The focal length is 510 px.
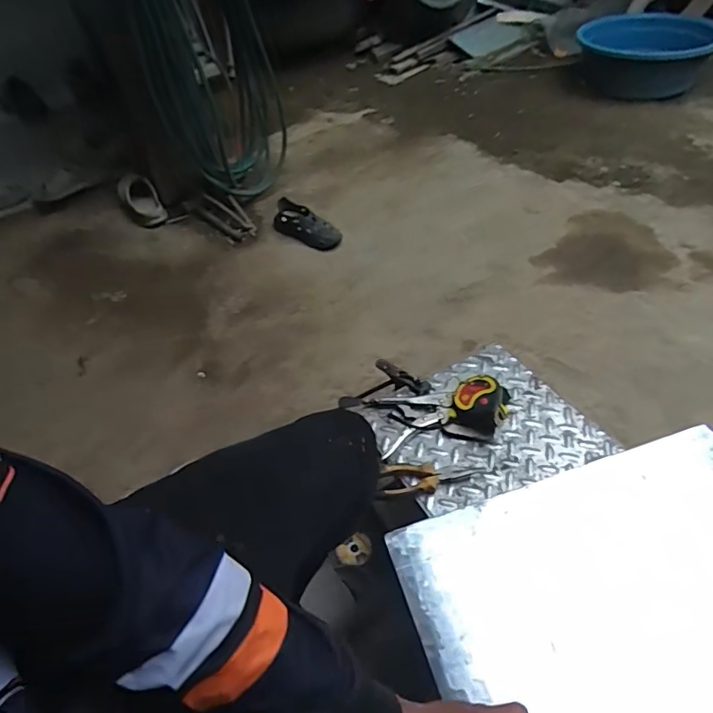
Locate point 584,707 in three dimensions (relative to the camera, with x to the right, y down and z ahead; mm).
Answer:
(233, 359, 519)

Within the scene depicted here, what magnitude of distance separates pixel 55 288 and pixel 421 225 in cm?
116.5

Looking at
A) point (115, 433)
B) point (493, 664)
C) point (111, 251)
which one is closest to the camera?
point (493, 664)

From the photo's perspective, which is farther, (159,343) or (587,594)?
(159,343)

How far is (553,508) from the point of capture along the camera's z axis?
68.8 centimetres

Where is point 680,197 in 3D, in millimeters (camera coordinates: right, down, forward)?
(1105, -543, 1731)

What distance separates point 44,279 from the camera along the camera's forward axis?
1562mm

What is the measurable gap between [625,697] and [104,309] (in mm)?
1511

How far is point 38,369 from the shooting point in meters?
1.368

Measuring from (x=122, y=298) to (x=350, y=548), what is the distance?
104.1cm

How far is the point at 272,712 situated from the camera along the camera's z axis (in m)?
0.377

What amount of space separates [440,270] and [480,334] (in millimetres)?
292

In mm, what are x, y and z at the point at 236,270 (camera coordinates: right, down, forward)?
(-384, -275, 1626)

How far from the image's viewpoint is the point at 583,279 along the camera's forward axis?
1.489 metres

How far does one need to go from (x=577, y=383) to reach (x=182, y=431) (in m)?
0.967

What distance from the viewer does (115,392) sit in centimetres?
134.3

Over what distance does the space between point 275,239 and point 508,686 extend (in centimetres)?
145.3

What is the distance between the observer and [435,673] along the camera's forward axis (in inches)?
22.54

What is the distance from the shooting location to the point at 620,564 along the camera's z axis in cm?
62.7

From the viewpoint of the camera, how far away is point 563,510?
68.5 centimetres

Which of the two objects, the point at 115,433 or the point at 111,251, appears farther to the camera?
the point at 111,251

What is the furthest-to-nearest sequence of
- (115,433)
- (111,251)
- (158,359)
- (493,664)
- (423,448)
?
(111,251)
(158,359)
(115,433)
(423,448)
(493,664)

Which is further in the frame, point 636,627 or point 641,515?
point 641,515
